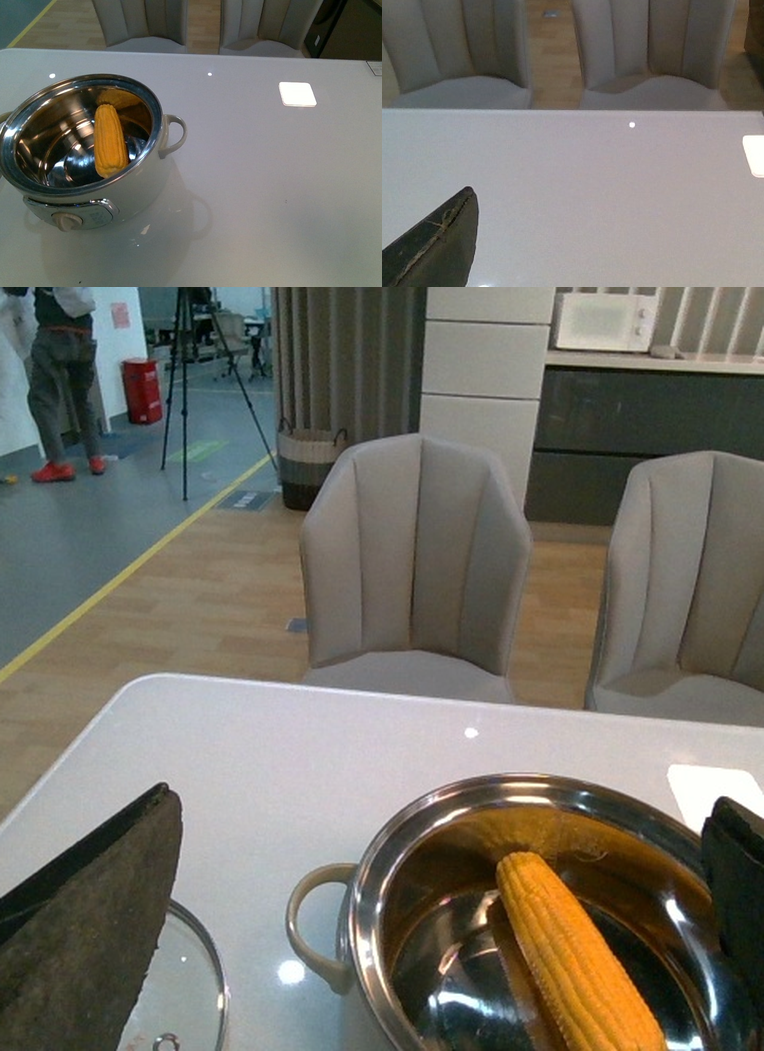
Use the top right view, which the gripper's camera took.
The range from the camera to pixel (518, 65) is 51 in.
Relative to the camera, pixel (671, 205) sits at a depth of 23 in.
Pixel (663, 222) and pixel (699, 224) are 2 in apart.
